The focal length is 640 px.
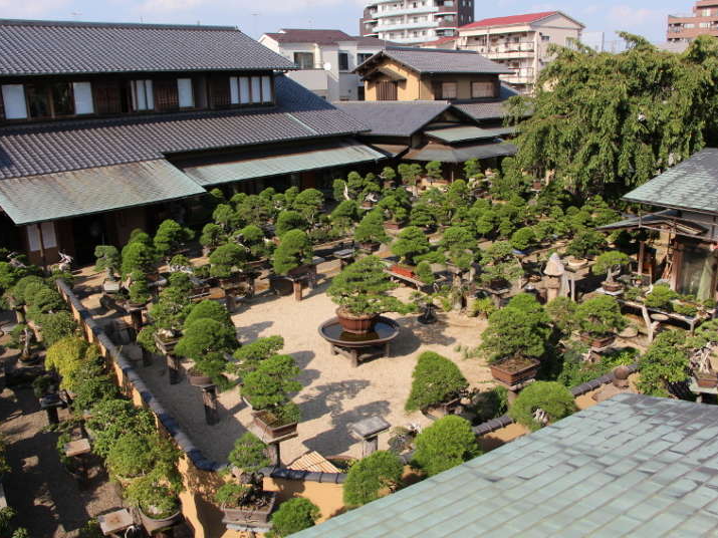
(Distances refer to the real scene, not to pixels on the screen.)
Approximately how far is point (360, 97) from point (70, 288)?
126ft

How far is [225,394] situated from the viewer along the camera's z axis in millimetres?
11944

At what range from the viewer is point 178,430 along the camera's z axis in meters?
8.91

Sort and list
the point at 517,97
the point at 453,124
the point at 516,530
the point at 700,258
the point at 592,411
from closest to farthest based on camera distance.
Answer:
the point at 516,530
the point at 592,411
the point at 700,258
the point at 517,97
the point at 453,124

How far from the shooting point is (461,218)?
19.7 metres

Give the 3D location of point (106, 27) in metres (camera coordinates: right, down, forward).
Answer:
(-9.60, -9.19, 24.46)

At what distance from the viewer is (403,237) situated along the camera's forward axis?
1583 cm

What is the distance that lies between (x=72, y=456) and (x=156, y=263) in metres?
7.51

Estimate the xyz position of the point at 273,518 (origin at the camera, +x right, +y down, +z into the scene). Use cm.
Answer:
(-91, 265, 684)

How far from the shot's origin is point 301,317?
50.3ft

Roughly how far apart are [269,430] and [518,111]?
65.7ft

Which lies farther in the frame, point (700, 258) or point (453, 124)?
point (453, 124)

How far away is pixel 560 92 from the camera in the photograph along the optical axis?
886 inches

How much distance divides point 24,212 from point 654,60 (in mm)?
19354

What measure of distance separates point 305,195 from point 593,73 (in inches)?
413

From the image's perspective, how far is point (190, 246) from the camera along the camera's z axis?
21.0 metres

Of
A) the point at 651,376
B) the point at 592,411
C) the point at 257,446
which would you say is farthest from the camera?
the point at 651,376

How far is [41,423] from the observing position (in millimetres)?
11032

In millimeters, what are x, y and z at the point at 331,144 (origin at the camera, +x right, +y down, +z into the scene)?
(-1157, -5333, 27477)

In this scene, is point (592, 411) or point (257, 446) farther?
point (257, 446)

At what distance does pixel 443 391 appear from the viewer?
9.26 m

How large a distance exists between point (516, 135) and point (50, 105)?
2006cm

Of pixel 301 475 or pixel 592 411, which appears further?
pixel 301 475
